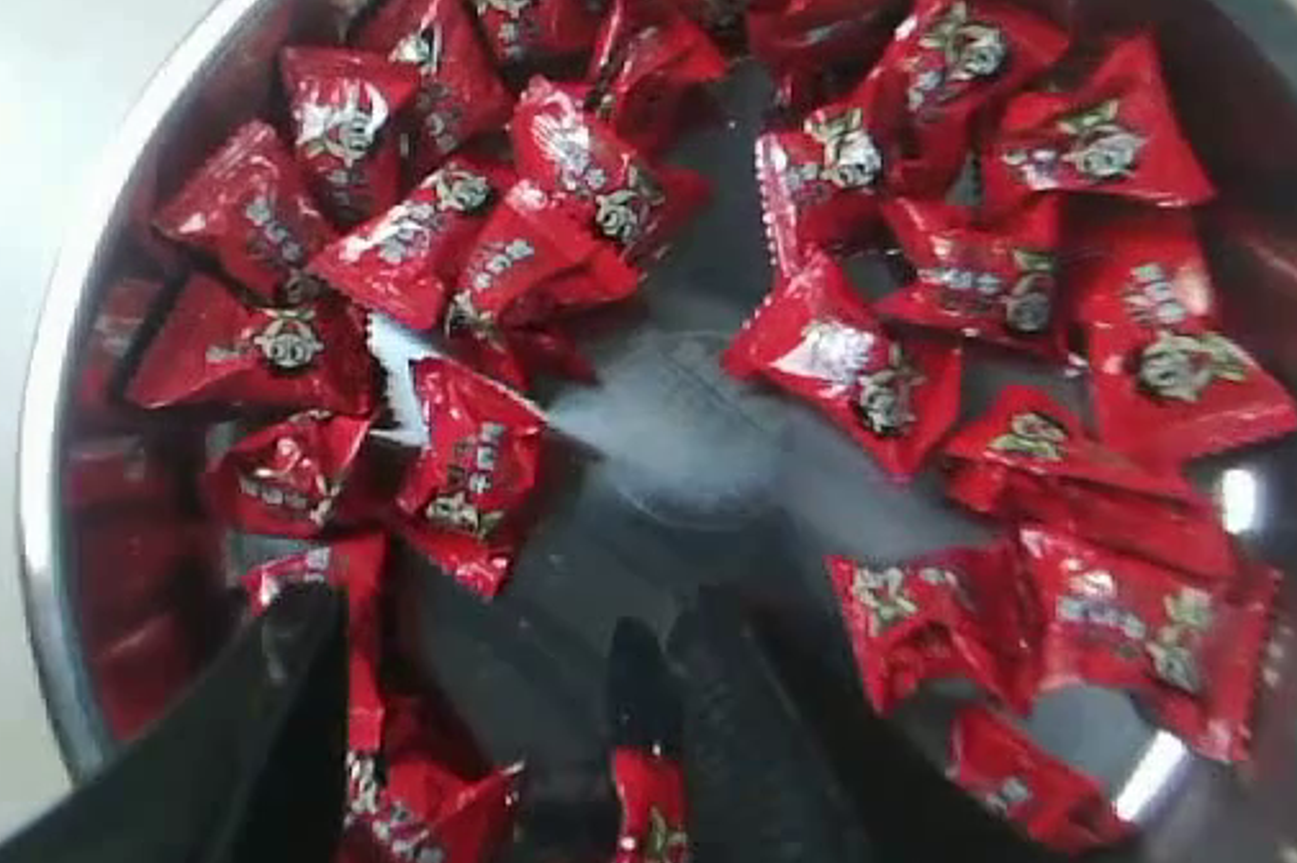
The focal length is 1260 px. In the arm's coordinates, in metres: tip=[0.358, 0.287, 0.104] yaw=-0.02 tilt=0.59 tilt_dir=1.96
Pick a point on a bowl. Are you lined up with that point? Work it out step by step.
Bowl: pixel (1244, 854)
Where the gripper would land: (674, 621)
Error right in the picture ≈ 0.084 m
Error up in the picture ≈ -0.029 m
Picture right, in the arm's axes = (cos(yaw), sin(yaw)) = (cos(-0.02), sin(-0.02)) = (1.000, -0.020)
Picture up, in the arm's axes = (-sin(yaw), cos(yaw)) = (0.020, 1.000)
Move = error right × picture right + error up × picture up = 0.084 × (1.000, -0.020) + (-0.029) × (0.020, 1.000) = (0.083, -0.031) m
New position = tip + move = (0.358, 0.287) + (0.083, -0.031) = (0.441, 0.256) m
Distance to move = √(0.083² + (-0.031)²) = 0.089 m
Lined up (within 0.02 m)? 0.089 ≥ 0.02, so no
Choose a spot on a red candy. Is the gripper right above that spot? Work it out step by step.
Red candy: pixel (818, 340)
Where the gripper would land: (674, 621)
Error right in the picture ≈ 0.026 m
Error up in the picture ≈ 0.050 m
Picture right, in the arm's axes = (cos(yaw), sin(yaw)) = (cos(-0.02), sin(-0.02)) = (1.000, -0.020)
Picture up, in the arm's axes = (-sin(yaw), cos(yaw)) = (0.020, 1.000)
Move = error right × picture right + error up × picture up = 0.026 × (1.000, -0.020) + 0.050 × (0.020, 1.000) = (0.027, 0.049) m
New position = tip + move = (0.358, 0.287) + (0.027, 0.049) = (0.385, 0.336) m
Distance to move = √(0.027² + 0.049²) = 0.056 m
Lined up (within 0.02 m)? 0.056 ≥ 0.02, so no
